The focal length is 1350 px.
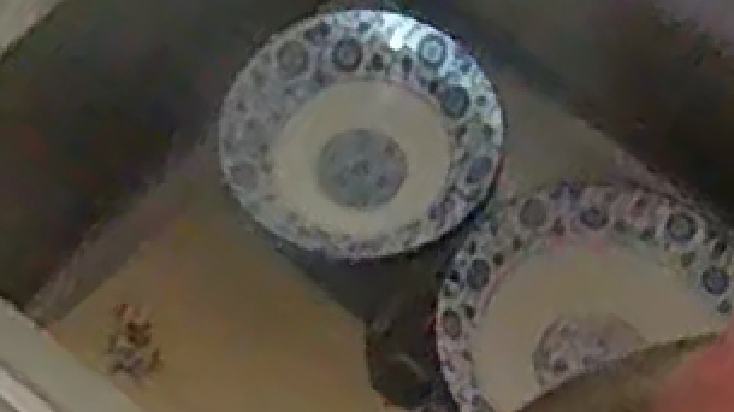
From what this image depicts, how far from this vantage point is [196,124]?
3.294 feet

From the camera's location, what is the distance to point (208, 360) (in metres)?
0.947

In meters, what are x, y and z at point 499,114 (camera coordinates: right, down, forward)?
(0.095, -0.065, 0.962)

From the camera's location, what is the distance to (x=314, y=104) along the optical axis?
998mm

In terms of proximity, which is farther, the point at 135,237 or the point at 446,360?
the point at 135,237

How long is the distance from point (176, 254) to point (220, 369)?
0.299 ft

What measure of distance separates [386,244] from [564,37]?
188mm

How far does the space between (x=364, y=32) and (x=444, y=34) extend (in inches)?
2.30

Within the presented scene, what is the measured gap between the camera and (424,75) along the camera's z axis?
1.000 meters

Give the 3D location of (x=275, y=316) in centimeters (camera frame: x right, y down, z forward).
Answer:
(-6.3, 7.7, 94.7)

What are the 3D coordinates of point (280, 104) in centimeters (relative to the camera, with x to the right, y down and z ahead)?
(-6.2, -7.3, 99.0)

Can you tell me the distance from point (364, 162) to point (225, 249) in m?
0.124

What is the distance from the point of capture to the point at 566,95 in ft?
3.079

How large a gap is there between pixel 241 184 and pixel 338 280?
9.4 cm

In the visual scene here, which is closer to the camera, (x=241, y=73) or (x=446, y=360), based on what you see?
(x=446, y=360)

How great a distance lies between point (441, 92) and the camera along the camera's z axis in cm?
99.8

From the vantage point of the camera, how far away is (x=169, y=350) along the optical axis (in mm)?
956

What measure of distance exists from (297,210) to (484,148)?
0.142 meters

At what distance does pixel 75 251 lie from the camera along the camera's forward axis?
0.981m

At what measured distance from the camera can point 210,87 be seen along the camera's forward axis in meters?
1.004
